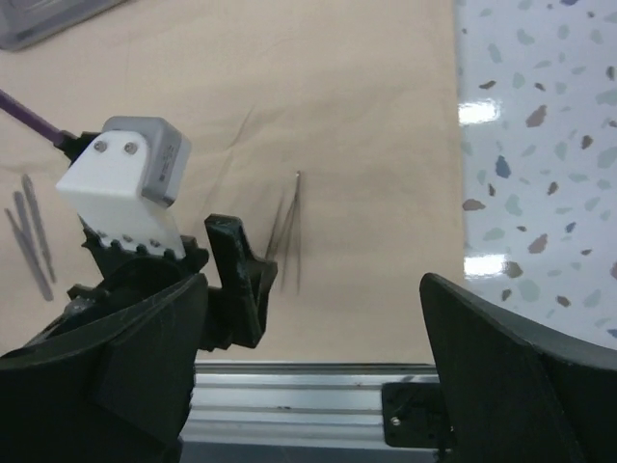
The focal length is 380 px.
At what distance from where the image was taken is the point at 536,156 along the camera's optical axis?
13.80 inches

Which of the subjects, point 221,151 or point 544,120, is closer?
point 544,120

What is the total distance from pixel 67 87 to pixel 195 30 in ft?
0.549

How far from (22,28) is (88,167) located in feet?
1.241

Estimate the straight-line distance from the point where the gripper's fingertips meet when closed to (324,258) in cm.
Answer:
25.1

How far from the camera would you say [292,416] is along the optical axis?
43.8 cm

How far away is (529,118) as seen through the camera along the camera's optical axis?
34.7 cm

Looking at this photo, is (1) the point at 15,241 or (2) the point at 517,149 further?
(1) the point at 15,241

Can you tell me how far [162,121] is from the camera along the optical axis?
0.634ft

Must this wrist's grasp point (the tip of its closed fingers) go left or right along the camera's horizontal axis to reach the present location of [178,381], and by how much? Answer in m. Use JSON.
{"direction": "left", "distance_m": 0.042}

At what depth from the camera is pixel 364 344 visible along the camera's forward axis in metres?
0.407

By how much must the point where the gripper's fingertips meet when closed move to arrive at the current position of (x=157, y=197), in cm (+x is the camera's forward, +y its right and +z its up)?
(4.1, -7.9, 3.8)

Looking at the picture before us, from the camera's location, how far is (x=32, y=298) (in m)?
0.481

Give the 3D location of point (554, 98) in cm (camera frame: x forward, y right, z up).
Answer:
(34.0, 21.7, 12.6)

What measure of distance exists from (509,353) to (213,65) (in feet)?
1.307

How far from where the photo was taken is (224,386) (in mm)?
449

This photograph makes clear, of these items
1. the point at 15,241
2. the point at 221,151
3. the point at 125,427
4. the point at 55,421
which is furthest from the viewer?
the point at 15,241

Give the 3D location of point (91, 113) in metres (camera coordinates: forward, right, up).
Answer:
(0.424, -0.254, 0.140)

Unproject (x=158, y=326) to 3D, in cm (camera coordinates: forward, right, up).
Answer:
(10.4, -4.4, -2.5)

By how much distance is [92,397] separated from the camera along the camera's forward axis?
0.074 m

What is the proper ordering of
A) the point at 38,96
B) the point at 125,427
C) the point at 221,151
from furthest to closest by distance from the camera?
the point at 38,96
the point at 221,151
the point at 125,427

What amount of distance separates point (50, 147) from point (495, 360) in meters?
0.516

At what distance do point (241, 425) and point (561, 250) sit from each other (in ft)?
1.309

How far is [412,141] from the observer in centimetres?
36.5

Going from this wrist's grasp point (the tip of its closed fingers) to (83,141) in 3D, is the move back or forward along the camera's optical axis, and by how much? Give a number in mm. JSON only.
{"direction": "forward", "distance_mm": 46}

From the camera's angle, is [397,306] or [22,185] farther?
[22,185]

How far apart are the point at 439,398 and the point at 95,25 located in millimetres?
543
